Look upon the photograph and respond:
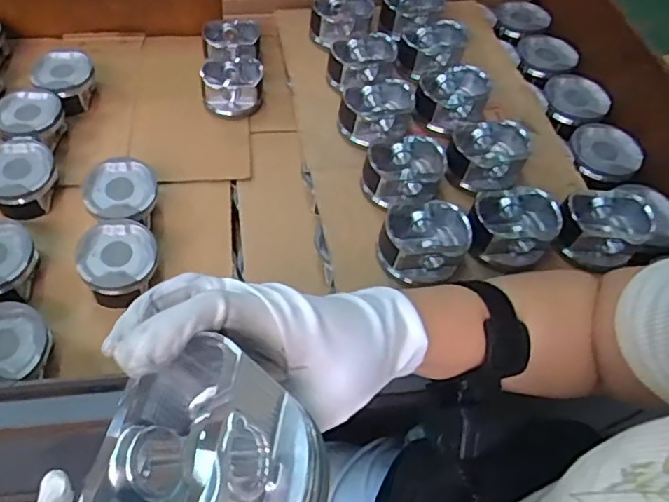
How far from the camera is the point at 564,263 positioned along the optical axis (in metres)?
0.705

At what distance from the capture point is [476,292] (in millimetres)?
363

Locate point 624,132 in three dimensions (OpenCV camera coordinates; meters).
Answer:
(0.411, -0.172, 0.848)

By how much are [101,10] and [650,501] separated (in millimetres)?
961

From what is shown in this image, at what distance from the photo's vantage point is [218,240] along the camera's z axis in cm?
72.4

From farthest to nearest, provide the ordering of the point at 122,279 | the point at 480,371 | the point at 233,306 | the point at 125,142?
the point at 125,142 → the point at 122,279 → the point at 480,371 → the point at 233,306

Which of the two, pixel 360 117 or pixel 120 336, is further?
pixel 360 117

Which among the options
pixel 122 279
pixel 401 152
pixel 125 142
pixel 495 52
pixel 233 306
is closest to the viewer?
pixel 233 306

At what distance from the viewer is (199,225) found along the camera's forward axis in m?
0.728

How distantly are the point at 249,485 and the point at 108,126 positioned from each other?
717mm

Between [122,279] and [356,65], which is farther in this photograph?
[356,65]

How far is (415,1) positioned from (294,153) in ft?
1.058

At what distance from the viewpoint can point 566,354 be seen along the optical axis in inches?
15.07

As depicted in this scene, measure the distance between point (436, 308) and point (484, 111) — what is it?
52.6cm

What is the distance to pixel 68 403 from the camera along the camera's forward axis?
0.457 m

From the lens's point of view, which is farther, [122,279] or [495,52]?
[495,52]

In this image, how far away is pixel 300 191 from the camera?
0.788 m

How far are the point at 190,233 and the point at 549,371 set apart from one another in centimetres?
47.8

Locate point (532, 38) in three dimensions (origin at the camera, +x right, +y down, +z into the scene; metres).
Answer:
(0.331, -0.363, 0.972)

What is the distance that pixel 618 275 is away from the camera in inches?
15.64

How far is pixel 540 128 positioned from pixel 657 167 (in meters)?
0.151

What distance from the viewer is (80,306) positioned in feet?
2.059

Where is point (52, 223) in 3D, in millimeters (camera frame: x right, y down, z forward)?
(-367, -36, 684)
